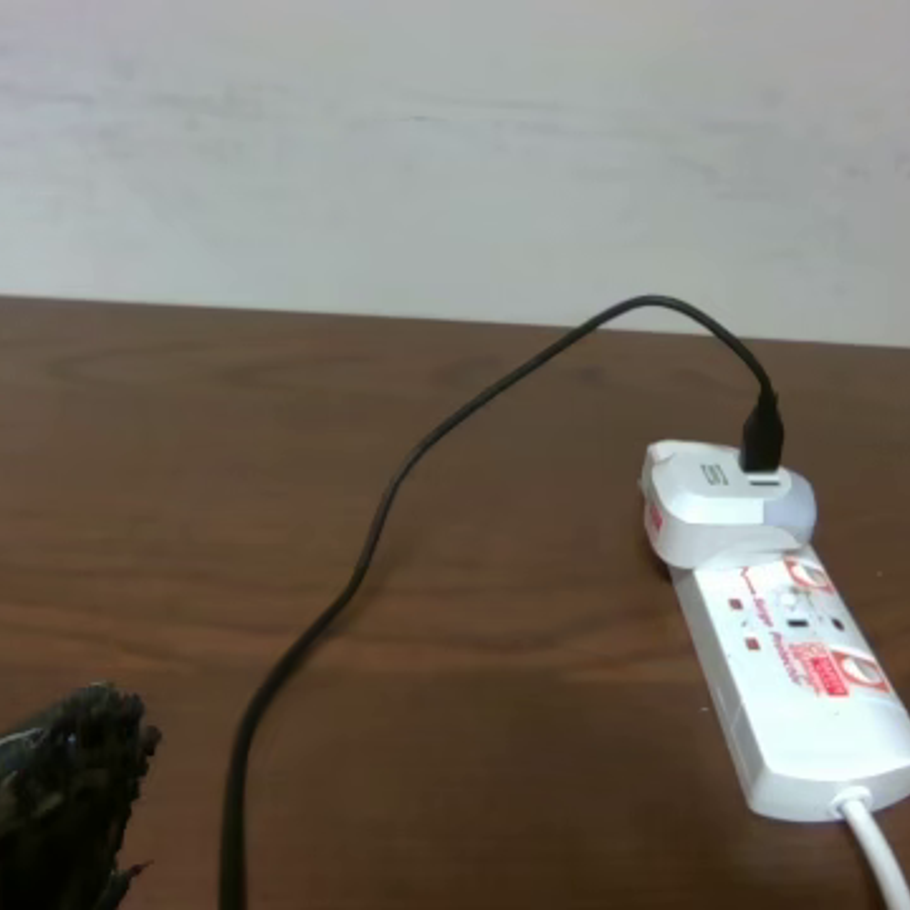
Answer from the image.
Straight-line range from the fingertips to the socket at pixel [797, 663]: 23 cm.
